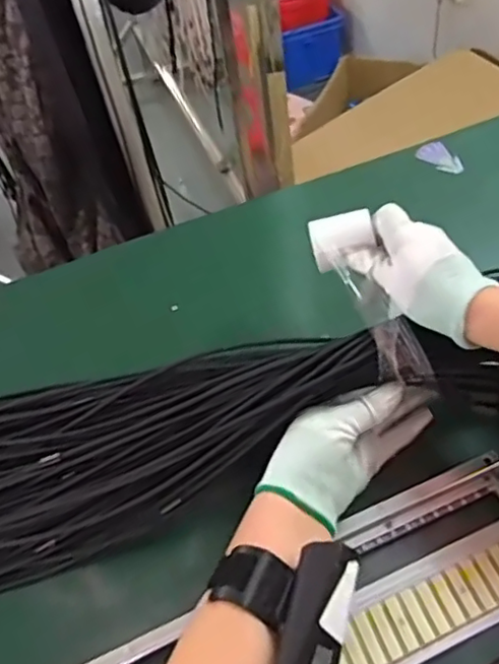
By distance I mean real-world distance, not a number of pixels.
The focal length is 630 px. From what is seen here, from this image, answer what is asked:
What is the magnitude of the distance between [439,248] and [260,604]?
261 mm

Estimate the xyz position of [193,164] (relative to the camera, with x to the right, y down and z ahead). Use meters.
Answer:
(-0.178, -0.538, 1.980)

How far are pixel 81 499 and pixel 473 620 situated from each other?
0.960 feet

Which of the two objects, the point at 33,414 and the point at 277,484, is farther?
the point at 33,414

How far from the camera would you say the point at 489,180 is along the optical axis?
2.380 ft

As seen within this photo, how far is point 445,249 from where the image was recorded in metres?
0.452

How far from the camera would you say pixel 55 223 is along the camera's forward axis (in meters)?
1.121

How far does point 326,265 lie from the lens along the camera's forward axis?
1.674 ft

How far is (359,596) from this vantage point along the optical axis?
1.525 ft

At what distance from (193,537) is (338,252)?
249 mm

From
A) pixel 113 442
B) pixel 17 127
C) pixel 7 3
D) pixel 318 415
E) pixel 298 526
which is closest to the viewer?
pixel 298 526

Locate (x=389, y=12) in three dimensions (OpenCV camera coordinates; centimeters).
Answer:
(44.1, -100.7, 184.5)

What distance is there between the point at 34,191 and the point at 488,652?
0.943 metres

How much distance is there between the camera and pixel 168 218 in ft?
3.680

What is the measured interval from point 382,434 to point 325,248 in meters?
0.159

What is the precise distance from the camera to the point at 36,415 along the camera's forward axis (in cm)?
57.0

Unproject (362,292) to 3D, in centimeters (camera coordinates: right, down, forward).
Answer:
(9.2, -3.3, 50.6)

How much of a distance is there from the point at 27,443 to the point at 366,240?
1.071 feet

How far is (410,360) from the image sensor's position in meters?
0.484

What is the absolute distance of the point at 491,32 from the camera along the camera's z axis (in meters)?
1.475

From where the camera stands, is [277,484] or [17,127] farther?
[17,127]

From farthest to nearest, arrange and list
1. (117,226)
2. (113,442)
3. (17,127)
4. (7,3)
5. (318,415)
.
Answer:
(117,226) → (17,127) → (7,3) → (113,442) → (318,415)

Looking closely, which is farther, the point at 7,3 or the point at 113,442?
the point at 7,3
